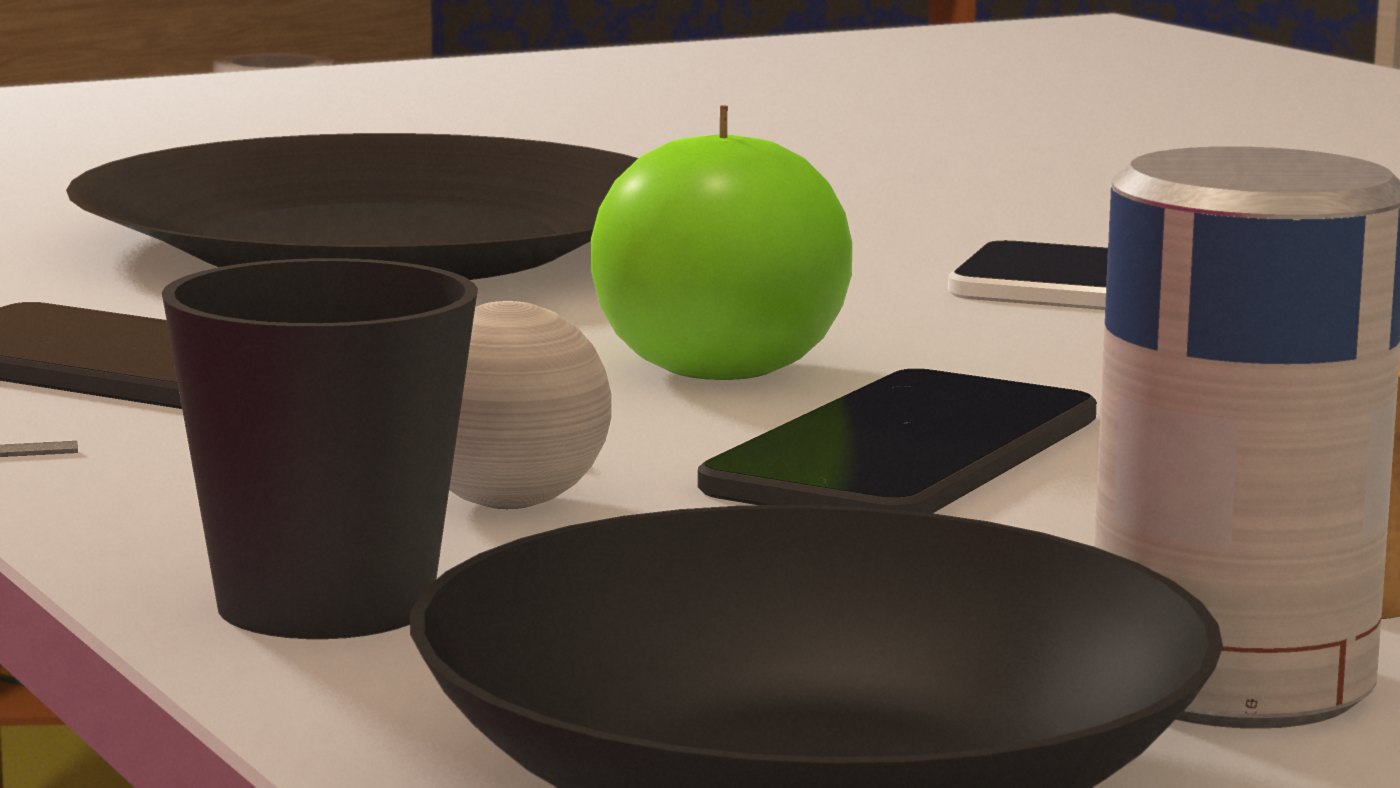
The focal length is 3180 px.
How far off is the ball at (528, 407) from whoever took this picture?
(A) 7.808 metres (B) 3.719 metres (C) 0.844 metres (D) 1.771 metres

(C) 0.844 metres

Along the viewing direction, how far away is the bowl at (813, 651)?
(A) 0.728 metres (B) 1.310 metres

(A) 0.728 metres

Which is farther out, pixel (378, 715) or the plate at (362, 199)?
(A) the plate at (362, 199) (B) pixel (378, 715)

(A) the plate at (362, 199)

What's the camera depth reading for the can at (1256, 412)?
(A) 1.115 metres (B) 0.691 metres (C) 1.798 metres

(B) 0.691 metres

What's the 3D distance the can at (1256, 412) to the ball at (528, 407)?
(A) 0.420 metres (B) 0.226 metres

(B) 0.226 metres

